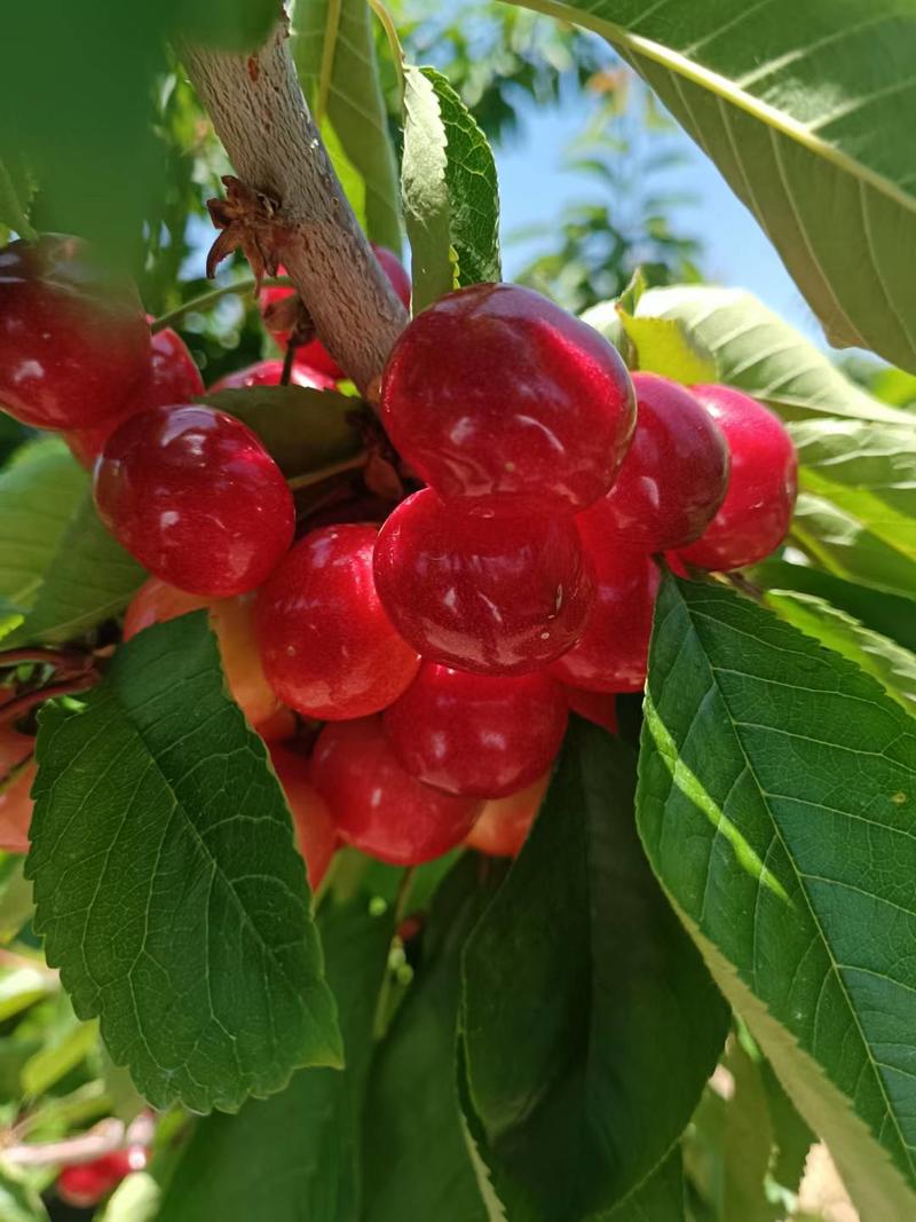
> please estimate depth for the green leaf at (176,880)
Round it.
Roughly 7 in.
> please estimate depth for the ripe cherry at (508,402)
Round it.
Roughly 7 in.
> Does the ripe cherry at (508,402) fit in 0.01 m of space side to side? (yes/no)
No.
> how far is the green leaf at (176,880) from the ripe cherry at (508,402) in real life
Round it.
Roughly 3 in.
